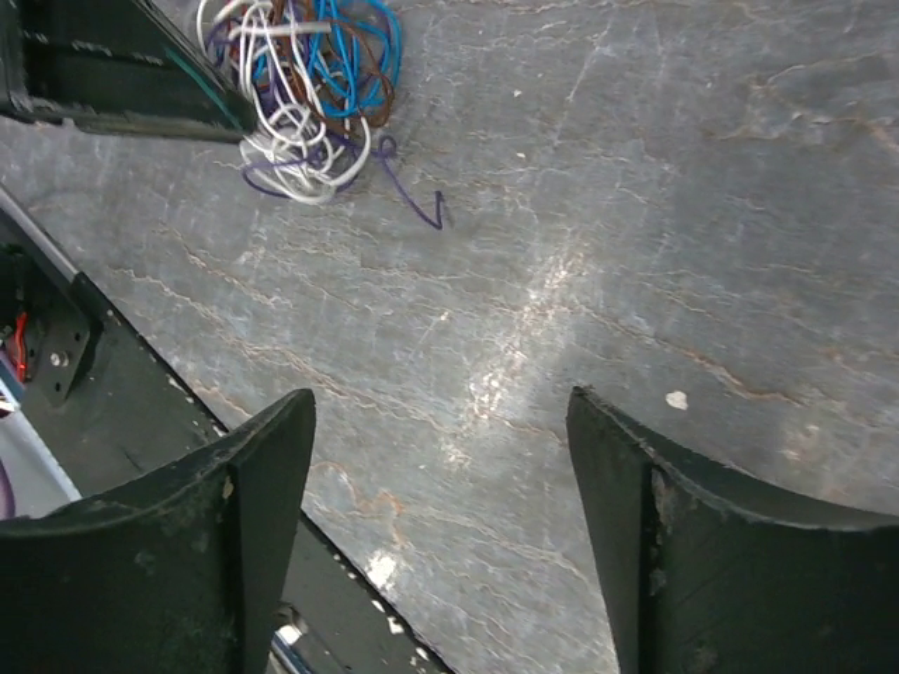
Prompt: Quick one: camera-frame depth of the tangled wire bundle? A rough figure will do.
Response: About 0.25 metres

